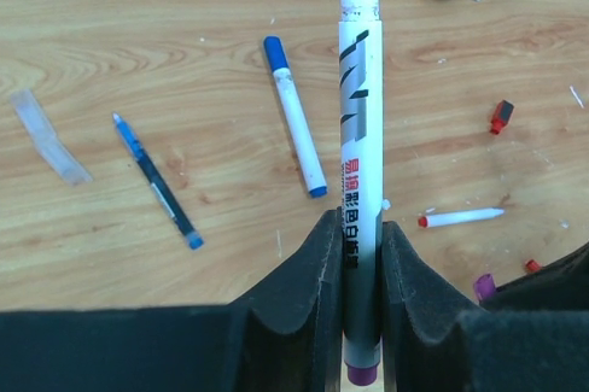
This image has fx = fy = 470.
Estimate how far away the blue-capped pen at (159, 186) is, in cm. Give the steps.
Actual size ~ 12.1 cm
Edges: (113, 114), (198, 247)
Size in the image = sqrt((198 - 113)**2 + (247 - 114)**2) = 158 px
Depth = focal length * actual size / size in the image = 470 * 12.1 / 158 = 36.0 cm
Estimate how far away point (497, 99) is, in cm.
46.7
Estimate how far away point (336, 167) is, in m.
0.397
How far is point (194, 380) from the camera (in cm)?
3.2
